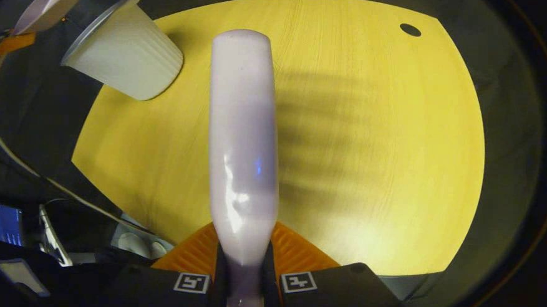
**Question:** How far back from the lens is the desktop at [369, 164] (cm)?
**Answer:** 24.9 centimetres

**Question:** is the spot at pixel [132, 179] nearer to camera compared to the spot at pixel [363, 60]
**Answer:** nope

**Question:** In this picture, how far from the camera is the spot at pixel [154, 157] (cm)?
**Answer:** 31.7 centimetres

